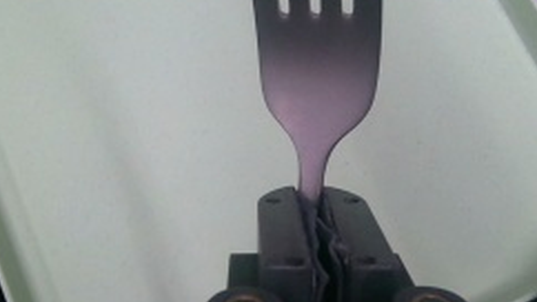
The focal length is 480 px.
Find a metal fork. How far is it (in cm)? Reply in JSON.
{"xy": [320, 47], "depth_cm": 9.8}
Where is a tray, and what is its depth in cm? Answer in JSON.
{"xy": [80, 29], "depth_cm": 23.4}
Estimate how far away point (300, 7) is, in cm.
9.7
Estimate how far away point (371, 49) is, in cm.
10.0
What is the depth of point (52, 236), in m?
0.219
